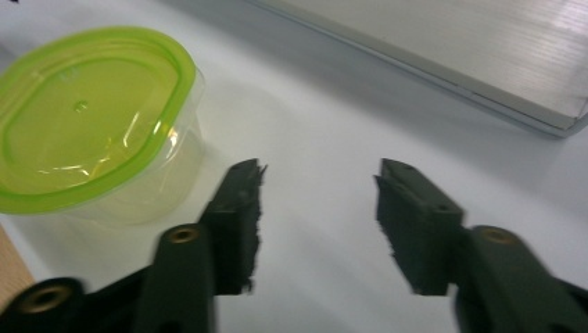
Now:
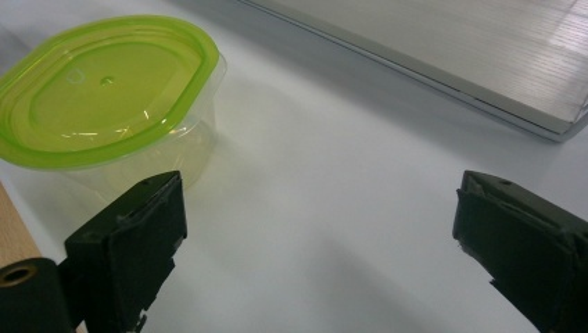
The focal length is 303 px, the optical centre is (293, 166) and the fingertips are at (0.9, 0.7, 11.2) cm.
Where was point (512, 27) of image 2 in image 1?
[514, 9]
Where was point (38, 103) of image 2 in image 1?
[11, 137]
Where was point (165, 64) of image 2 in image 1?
[141, 81]
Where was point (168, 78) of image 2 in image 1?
[146, 97]
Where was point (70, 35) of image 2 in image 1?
[37, 55]
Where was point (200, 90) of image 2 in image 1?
[180, 109]
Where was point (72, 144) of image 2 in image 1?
[57, 181]
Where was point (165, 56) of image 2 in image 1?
[140, 71]
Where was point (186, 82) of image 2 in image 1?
[164, 101]
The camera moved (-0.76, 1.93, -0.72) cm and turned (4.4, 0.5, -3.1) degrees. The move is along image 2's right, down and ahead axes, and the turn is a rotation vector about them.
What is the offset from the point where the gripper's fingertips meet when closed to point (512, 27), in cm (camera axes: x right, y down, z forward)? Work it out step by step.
Match in image 1: (514, 9)
Lens distortion: small
With the camera's turn undone = (514, 9) rotated by (-4.4, -0.5, 3.1) degrees = (510, 50)
Disparity in y = 50 - 27 = 23 px
Pixels from centre = 50 - 166 = -116 px
Depth = (focal length × move down - pixels from centre × move ahead) / disparity = (303 × 1.93 - (-116) × (-0.72)) / 23 = (584.79 - 83.52) / 23 = 501.27 / 23 = 21.8 cm
Right of the camera ≈ 16.0 cm
Down from the camera ≈ -10.1 cm
Offset = (right, down, depth) - fingertips = (16.0, -10.1, 21.8) - (0.9, 0.7, 11.2) = (15.1, -10.8, 10.6) cm
Is that point where the fingertips would close? no
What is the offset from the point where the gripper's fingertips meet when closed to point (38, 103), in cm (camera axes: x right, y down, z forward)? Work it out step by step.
Match in image 1: (11, 137)
Lens distortion: small
With the camera's turn undone = (11, 137) rotated by (-4.4, -0.5, 3.1) degrees = (9, 145)
Disparity in y = 145 - 103 = 42 px
Pixels from centre = 145 - 166 = -21 px
Depth = (focal length × move down - pixels from centre × move ahead) / disparity = (303 × 1.93 - (-21) × (-0.72)) / 42 = (584.79 - 15.12) / 42 = 569.67 / 42 = 13.6 cm
Right of the camera ≈ -11.6 cm
Down from the camera ≈ -2.9 cm
Offset = (right, down, depth) - fingertips = (-11.6, -2.9, 13.6) - (0.9, 0.7, 11.2) = (-12.5, -3.6, 2.4) cm
Is that point where the fingertips would close? no
